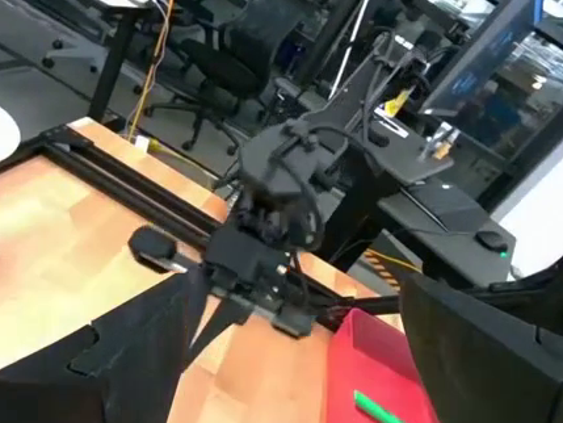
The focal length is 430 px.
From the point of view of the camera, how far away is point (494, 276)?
1.035m

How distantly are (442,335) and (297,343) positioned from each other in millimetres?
557

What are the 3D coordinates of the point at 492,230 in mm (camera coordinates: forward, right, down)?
(1270, 609, 56)

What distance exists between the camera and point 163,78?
3.154m

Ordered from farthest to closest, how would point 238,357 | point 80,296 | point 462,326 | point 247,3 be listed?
1. point 247,3
2. point 238,357
3. point 80,296
4. point 462,326

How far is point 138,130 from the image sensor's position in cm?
241.9

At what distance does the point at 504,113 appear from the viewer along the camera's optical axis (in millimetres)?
3045

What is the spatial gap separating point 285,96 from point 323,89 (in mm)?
115

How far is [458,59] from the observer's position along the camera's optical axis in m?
1.034

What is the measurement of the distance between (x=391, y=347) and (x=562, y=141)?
280.4cm

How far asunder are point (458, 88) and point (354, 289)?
0.692m

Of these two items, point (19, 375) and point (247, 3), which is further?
point (247, 3)

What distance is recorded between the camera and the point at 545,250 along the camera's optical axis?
2.786 m

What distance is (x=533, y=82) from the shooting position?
293.5 centimetres

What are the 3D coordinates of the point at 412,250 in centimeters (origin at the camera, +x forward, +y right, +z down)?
(103.1, 30.9, 9.2)

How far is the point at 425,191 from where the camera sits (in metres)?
1.258

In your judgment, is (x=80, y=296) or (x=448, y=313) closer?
(x=448, y=313)

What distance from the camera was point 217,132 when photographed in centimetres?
302.0

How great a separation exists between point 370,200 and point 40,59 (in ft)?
7.741

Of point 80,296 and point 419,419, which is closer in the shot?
point 80,296

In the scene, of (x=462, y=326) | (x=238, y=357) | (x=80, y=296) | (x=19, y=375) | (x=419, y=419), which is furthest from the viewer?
(x=419, y=419)

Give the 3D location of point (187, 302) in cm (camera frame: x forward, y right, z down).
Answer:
(9.6, -2.2, 2.1)

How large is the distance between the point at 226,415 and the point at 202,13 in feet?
10.107
